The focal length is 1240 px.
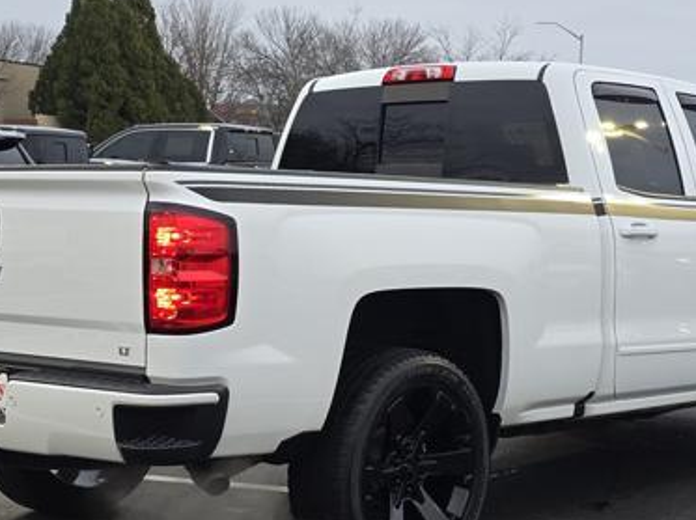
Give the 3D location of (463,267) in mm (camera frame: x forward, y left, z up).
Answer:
(4488, -419, -27)

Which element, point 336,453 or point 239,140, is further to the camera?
point 239,140

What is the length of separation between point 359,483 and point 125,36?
1647 inches

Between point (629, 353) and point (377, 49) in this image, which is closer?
point (629, 353)

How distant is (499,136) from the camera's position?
18.1 feet

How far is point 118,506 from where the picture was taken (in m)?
5.77

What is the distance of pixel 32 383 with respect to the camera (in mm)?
3885

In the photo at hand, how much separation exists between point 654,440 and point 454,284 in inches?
131

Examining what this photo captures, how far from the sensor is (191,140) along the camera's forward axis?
756 inches

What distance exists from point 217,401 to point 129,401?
26 cm

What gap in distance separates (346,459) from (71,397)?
95 centimetres

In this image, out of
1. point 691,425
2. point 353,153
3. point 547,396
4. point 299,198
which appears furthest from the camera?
point 691,425

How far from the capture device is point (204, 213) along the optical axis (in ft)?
12.2

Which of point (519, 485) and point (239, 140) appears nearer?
point (519, 485)

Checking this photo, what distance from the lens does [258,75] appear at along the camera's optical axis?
176 feet

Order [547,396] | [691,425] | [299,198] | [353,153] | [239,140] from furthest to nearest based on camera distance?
1. [239,140]
2. [691,425]
3. [353,153]
4. [547,396]
5. [299,198]

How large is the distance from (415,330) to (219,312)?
1.27 metres

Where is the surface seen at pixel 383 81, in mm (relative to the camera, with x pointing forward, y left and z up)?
(5921, -169, 851)

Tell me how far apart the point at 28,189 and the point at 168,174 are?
59 centimetres

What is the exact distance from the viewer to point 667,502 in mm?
5816

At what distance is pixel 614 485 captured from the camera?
242 inches

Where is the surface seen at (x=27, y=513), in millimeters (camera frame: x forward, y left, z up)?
(5600, 1443, -1142)

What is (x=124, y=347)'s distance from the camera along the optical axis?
3.80 m
